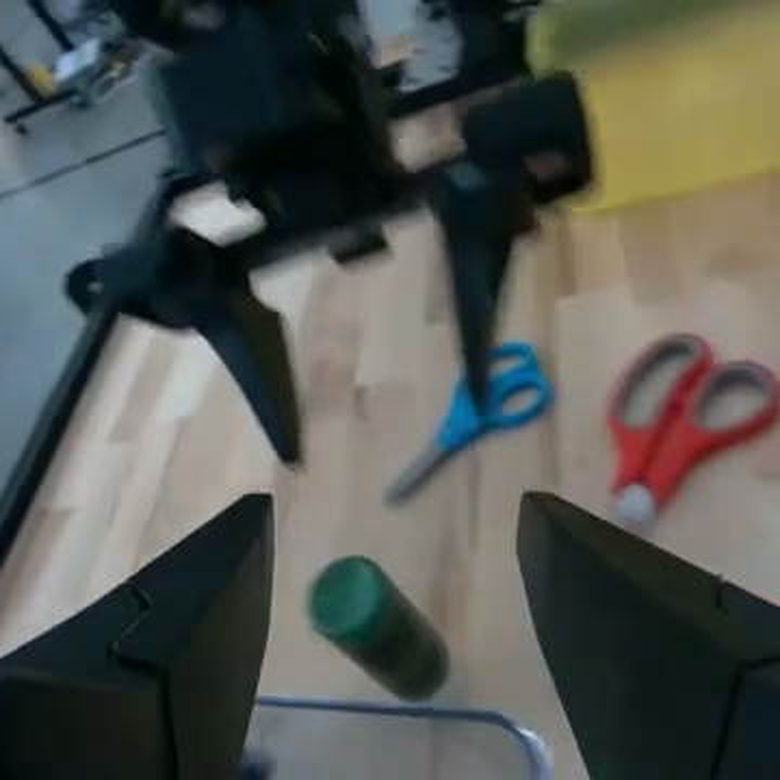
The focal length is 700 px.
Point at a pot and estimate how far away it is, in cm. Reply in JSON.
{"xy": [373, 625], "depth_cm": 25.5}
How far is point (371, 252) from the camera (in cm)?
27.4
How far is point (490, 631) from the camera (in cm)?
33.1
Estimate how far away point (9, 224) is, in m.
3.61
